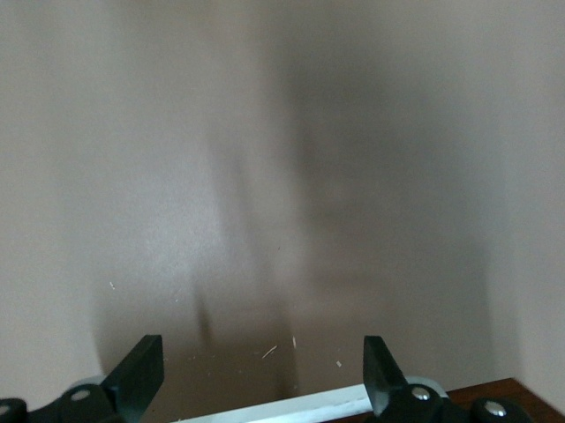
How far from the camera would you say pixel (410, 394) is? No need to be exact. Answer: About 10cm
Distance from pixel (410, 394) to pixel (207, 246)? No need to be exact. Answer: About 22cm
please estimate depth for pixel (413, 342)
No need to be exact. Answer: About 32cm
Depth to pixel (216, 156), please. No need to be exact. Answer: About 29cm
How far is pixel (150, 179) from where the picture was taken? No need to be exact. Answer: About 29cm
